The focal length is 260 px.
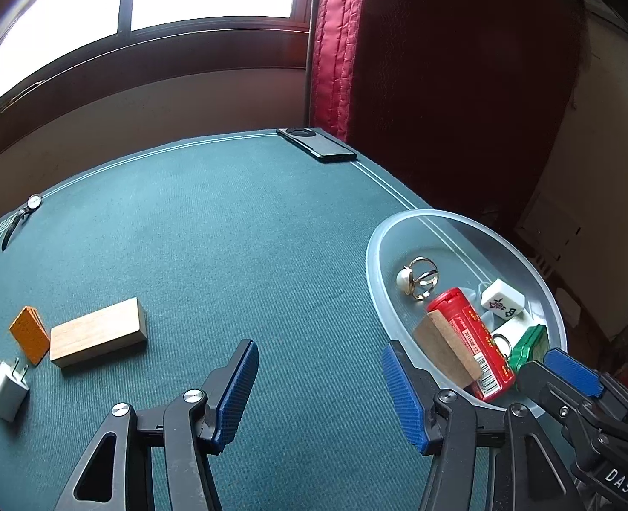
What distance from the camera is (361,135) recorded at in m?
0.483

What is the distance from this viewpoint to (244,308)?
185 mm

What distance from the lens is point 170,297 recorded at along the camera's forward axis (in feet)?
0.593

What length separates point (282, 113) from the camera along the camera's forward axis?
2.015 ft

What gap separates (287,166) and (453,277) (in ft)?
0.865

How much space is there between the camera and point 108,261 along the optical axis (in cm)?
19.6

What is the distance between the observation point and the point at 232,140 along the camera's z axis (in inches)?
16.65

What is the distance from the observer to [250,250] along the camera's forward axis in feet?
0.749

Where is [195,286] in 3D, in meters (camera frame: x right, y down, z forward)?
(-0.093, 0.023, 0.192)

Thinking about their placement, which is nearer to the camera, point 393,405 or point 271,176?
point 393,405

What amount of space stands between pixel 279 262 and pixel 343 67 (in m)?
0.426

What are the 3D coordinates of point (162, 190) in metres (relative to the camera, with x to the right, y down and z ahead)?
(-0.190, -0.086, 0.287)

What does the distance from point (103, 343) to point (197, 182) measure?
23.2 centimetres

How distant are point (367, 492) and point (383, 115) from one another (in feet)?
1.869

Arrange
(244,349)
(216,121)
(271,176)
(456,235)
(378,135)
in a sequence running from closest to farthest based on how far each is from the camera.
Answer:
(244,349) < (456,235) < (271,176) < (378,135) < (216,121)

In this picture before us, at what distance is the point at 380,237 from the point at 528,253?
1983 mm

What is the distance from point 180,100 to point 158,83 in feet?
0.247

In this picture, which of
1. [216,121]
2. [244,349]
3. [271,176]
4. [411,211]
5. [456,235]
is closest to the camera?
[244,349]

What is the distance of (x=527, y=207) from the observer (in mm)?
1437

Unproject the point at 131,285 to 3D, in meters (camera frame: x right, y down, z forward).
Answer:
(-0.153, 0.022, 0.181)

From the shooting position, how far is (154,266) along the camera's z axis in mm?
199

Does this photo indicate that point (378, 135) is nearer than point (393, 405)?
No

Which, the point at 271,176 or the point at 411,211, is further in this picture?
the point at 271,176
